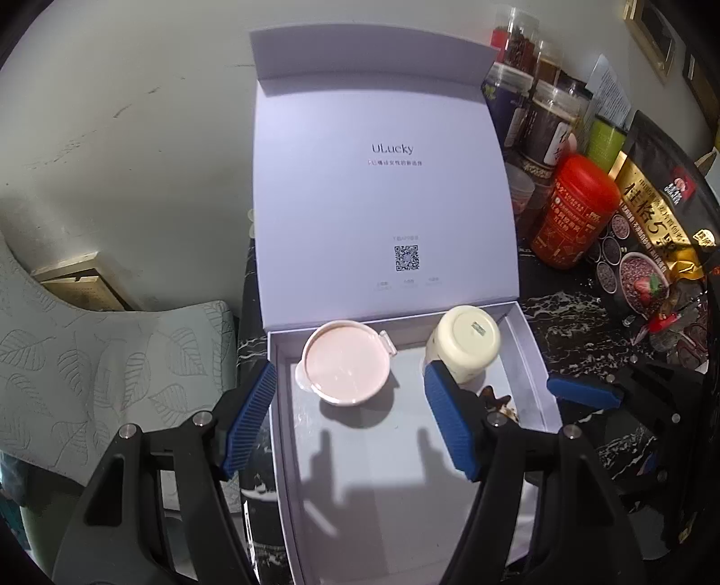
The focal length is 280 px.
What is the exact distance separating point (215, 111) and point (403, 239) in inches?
11.64

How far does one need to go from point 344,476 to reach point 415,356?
12.0 cm

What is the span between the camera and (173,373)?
18.56 inches

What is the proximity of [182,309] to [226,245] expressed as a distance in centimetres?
22.9

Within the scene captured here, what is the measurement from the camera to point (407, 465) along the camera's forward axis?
18.4cm

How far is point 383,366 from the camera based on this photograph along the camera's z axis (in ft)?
0.546

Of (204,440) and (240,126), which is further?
(240,126)

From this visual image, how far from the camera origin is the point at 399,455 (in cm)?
18.9

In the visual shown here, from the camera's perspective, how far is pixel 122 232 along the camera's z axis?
39.3 cm

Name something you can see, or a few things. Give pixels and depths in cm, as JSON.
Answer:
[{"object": "box", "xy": [533, 346], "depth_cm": 19.2}]

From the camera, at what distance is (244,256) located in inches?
19.67

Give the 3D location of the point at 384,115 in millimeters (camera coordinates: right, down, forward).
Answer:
(27, -138, 187)

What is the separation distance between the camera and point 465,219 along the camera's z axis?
19.8 cm

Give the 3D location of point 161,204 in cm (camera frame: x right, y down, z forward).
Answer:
(-31.7, -14.2, 36.9)

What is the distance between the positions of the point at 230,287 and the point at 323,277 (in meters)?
0.454

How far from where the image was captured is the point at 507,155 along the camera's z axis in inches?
9.52

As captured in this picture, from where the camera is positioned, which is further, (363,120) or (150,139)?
(150,139)

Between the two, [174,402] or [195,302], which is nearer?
[174,402]
